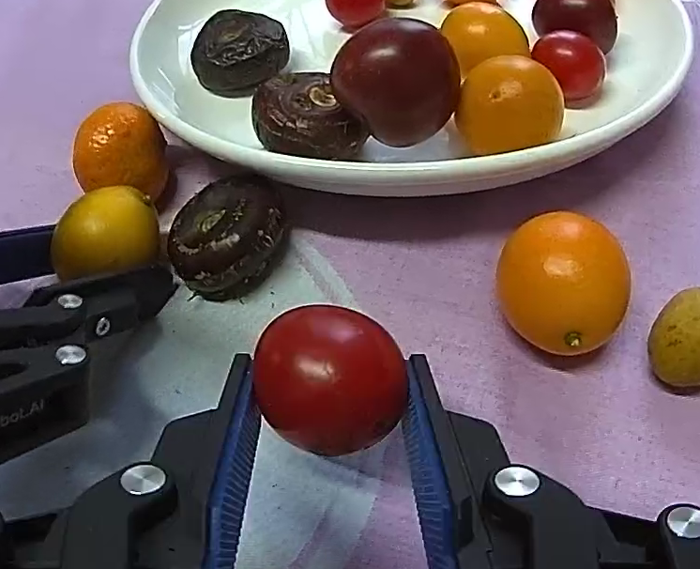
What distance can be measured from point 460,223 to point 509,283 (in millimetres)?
46

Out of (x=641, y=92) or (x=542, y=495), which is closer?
(x=542, y=495)

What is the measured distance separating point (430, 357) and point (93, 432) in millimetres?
104

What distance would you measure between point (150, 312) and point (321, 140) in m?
0.080

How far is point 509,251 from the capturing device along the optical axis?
0.152 meters

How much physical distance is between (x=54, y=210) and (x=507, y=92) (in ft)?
0.623

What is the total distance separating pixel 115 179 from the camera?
196mm

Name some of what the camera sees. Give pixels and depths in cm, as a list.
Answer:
- red tomato (328,380): 10.5 cm
- big plum (397,80): 16.4 cm
- small tan fruit (693,337): 13.0 cm
- white plate (656,93): 16.9 cm

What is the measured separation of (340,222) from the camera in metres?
0.199

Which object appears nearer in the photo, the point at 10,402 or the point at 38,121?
the point at 10,402

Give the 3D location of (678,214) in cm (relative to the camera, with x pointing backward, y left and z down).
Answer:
(-17.7, -11.5, -2.2)

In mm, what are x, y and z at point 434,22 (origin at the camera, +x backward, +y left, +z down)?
(-263, -43, -128)

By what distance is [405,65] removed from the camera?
0.535 ft

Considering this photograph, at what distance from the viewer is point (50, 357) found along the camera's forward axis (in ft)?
0.378

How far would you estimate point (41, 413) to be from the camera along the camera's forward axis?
10.9 cm

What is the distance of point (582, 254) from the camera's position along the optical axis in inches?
5.46

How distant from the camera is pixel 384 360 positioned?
0.110 meters

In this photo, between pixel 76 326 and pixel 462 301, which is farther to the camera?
pixel 462 301
